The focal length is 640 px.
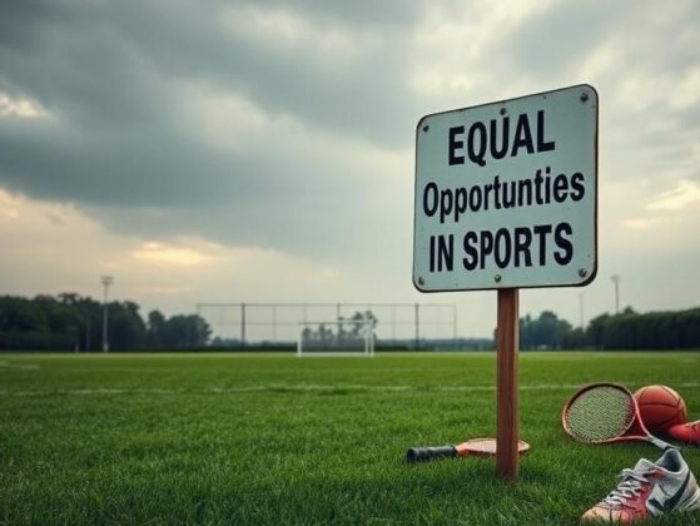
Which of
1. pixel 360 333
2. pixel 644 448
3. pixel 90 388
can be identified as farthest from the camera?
pixel 360 333

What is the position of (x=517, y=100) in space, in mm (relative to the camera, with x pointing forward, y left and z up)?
(3496, -929, 898)

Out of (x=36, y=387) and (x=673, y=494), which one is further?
(x=36, y=387)

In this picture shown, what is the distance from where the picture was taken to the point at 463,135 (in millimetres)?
3713

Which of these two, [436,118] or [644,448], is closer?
[436,118]

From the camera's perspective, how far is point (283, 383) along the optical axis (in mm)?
13298

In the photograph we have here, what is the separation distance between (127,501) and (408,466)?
169 cm

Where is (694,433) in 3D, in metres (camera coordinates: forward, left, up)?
(4.95, -2.66, -1.32)

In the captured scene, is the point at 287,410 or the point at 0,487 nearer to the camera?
the point at 0,487

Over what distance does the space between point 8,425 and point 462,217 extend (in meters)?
5.21

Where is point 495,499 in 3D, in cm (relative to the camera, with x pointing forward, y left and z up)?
(302, -68, -111)

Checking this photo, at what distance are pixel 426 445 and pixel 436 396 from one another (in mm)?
4816

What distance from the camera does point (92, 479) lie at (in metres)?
3.68

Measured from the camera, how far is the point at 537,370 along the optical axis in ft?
65.8

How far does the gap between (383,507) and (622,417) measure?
9.55ft

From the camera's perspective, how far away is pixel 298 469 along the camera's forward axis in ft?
12.8

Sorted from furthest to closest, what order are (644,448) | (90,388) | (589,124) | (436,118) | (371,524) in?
(90,388)
(644,448)
(436,118)
(589,124)
(371,524)

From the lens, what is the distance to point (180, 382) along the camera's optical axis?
13.9m

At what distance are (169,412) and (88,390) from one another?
482 centimetres

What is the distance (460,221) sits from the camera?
3.63 m

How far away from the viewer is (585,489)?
10.6ft

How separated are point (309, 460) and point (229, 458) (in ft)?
1.81

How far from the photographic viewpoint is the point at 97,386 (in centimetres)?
1269
